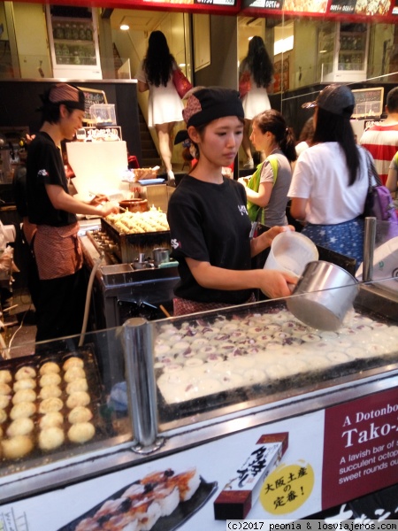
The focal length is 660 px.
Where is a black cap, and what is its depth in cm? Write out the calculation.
Pixel: (211, 105)
Opposite edges: (182, 111), (240, 99)
Span in pixels = √((240 − 182)² + (111 − 99)²) = 59 px
True span ≈ 20.2 cm
Distance = focal length × true span / span in pixels = 660 × 20.2 / 59 = 226.0 cm
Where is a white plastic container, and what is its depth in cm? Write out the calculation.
Pixel: (291, 253)
Opposite edges: (266, 259), (316, 246)
Span in pixels = √((316 − 266)² + (259 − 246)²) = 52 px
True span ≈ 18.4 cm
Distance = focal length × true span / span in pixels = 660 × 18.4 / 52 = 233.5 cm
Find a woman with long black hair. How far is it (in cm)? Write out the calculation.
Pixel: (332, 177)
Opposite edges: (331, 85), (332, 250)
Span in pixels = √((332 − 331)² + (250 − 85)²) = 165 px
True span ≈ 77.5 cm
Distance = focal length × true span / span in pixels = 660 × 77.5 / 165 = 310.0 cm
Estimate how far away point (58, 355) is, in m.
2.04
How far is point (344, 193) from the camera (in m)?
3.10
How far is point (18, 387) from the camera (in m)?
2.03
